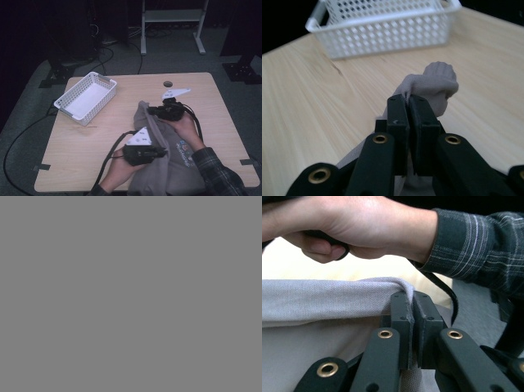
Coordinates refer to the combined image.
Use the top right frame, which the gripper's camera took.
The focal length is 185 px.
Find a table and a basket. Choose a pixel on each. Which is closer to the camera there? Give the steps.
Table: at (293, 121), depth: about 28.5 cm
Basket: at (386, 28), depth: about 31.8 cm
Comparison: 28.5 < 31.8
Answer: table
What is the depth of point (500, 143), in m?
0.22
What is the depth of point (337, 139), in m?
0.25
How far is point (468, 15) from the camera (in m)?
0.42
